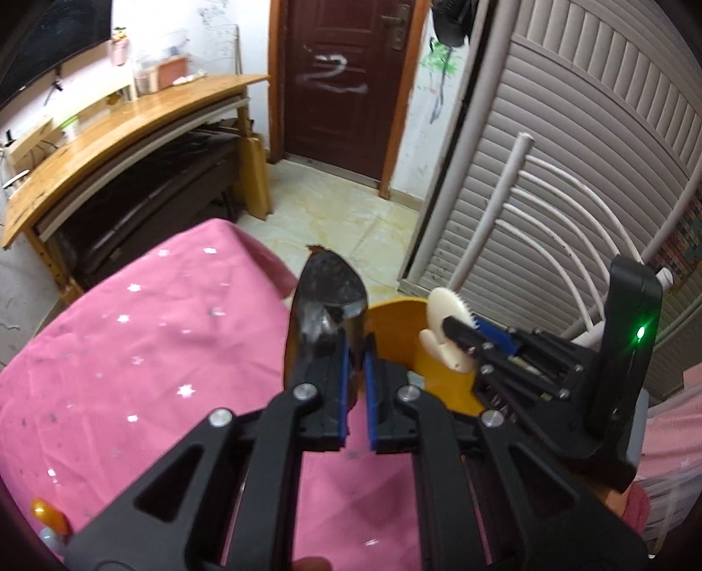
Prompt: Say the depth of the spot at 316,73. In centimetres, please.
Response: Its depth is about 123.5 cm.

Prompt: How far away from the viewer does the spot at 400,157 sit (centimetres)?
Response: Roughly 138.1 cm from the viewpoint.

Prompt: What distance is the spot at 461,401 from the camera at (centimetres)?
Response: Looks like 36.6 cm.

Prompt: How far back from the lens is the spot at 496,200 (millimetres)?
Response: Estimated at 442 mm.

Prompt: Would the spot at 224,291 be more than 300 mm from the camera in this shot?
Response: no

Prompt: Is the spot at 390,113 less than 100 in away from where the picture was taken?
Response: yes

